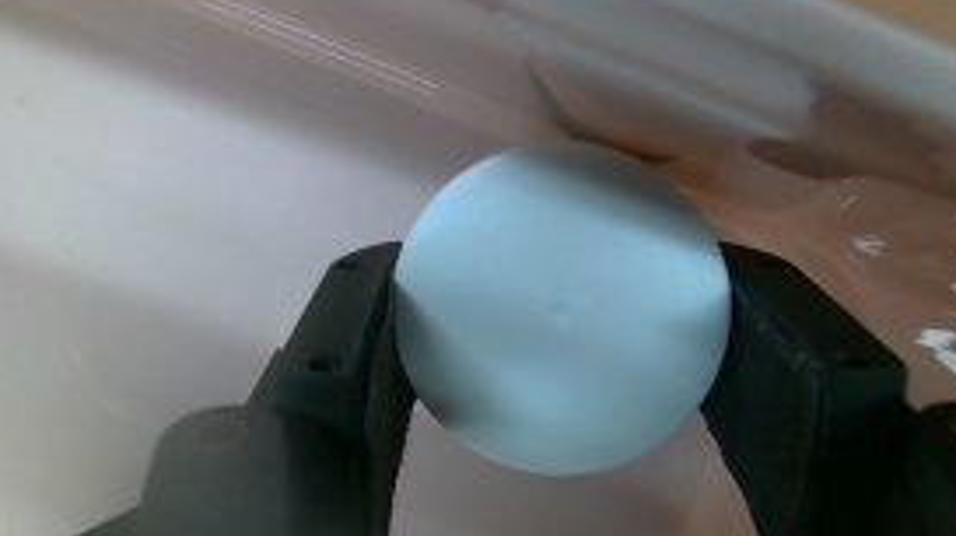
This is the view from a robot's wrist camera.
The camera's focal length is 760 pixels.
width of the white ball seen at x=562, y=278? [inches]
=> 1.6 in
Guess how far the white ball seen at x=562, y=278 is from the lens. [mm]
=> 90 mm
